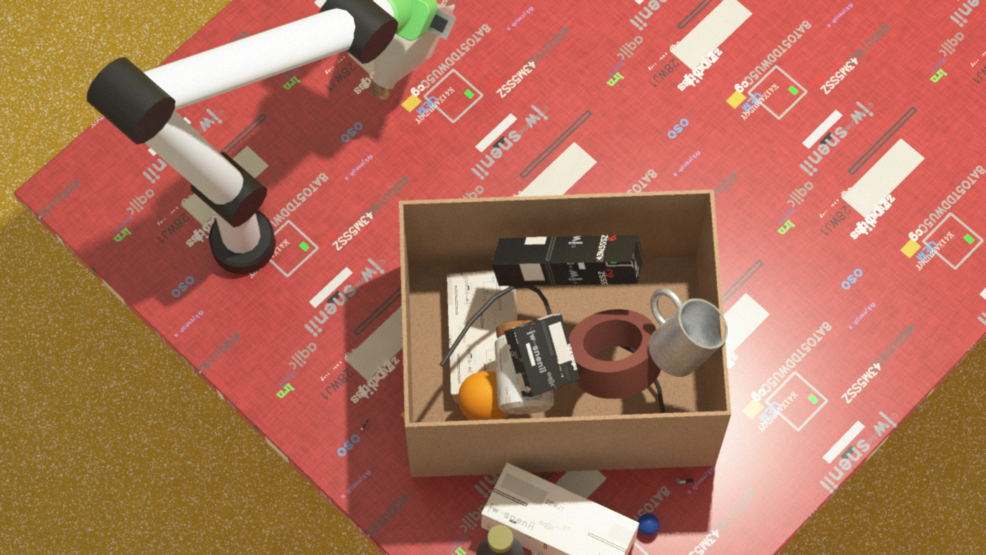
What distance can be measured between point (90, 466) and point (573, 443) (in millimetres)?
1225

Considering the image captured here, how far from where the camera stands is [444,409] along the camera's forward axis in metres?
3.115

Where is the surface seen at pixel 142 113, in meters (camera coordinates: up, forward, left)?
(0.179, 2.574, 0.384)

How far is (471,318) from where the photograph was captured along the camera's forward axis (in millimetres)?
2999

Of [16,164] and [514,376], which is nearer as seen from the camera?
[514,376]

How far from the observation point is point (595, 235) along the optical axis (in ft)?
10.202

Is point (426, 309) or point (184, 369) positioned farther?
point (184, 369)

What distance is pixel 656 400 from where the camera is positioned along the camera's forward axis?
3.119 m

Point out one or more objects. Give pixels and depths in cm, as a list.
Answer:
- mug (685,334): 289.0 cm

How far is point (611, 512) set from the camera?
2.997m

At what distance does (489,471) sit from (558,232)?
0.326 metres

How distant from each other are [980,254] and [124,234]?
45.87 inches

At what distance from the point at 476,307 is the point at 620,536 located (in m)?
0.368

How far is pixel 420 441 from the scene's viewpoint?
2.937 m

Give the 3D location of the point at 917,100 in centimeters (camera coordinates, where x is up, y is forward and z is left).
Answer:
(24.6, 328.0, -59.2)

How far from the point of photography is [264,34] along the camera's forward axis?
2.719m

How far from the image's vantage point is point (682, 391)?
10.250ft
